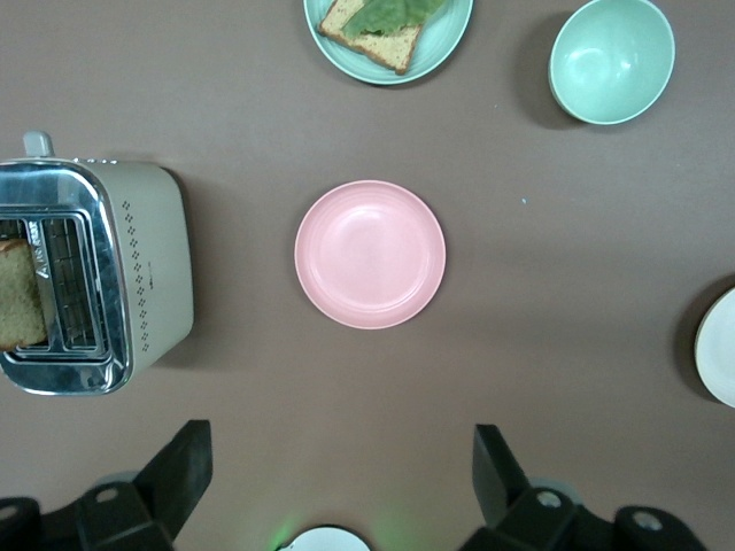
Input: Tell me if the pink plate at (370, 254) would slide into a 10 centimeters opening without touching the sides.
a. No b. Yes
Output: a
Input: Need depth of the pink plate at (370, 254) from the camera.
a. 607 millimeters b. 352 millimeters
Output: a
